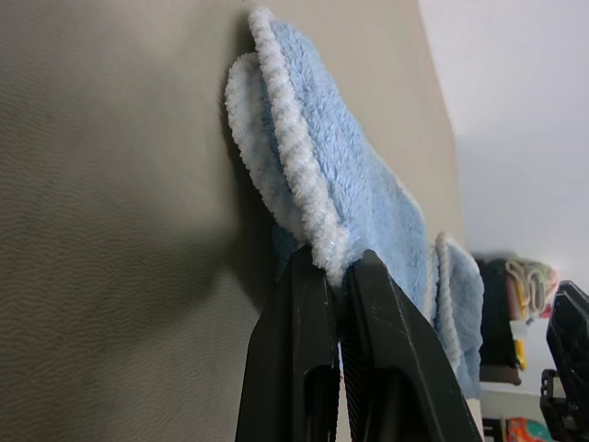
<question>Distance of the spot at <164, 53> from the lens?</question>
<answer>9.3 centimetres</answer>
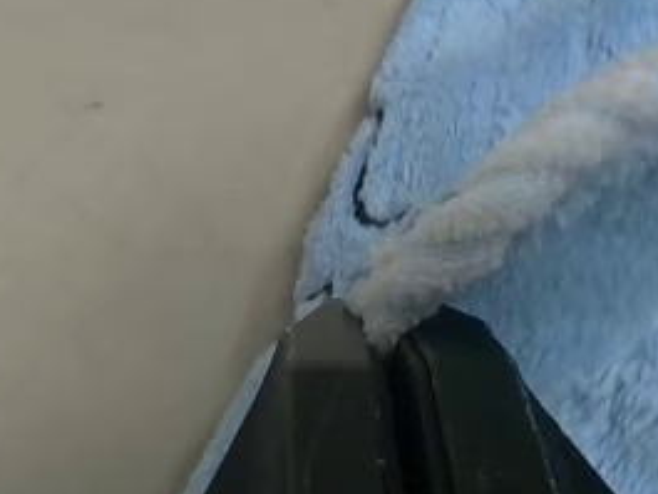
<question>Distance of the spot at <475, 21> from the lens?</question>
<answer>15.3 centimetres</answer>
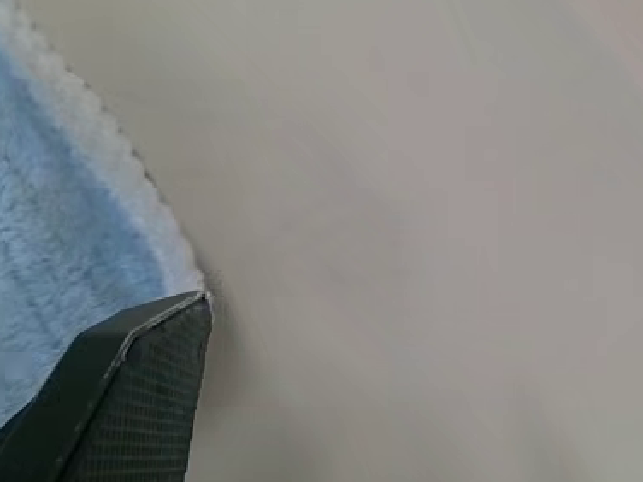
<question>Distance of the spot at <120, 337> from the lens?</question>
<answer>7.6 centimetres</answer>
